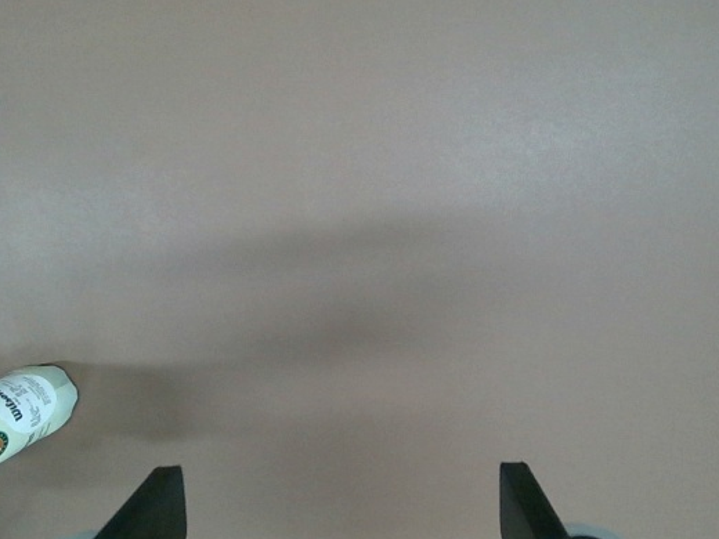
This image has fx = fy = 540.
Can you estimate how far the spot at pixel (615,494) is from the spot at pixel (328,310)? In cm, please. 33.1
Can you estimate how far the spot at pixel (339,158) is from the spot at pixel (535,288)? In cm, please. 21.7
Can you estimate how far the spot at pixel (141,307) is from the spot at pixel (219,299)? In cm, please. 8.5
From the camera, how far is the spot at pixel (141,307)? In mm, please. 552
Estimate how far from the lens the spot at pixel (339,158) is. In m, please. 0.497
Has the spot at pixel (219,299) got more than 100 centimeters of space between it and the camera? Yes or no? No
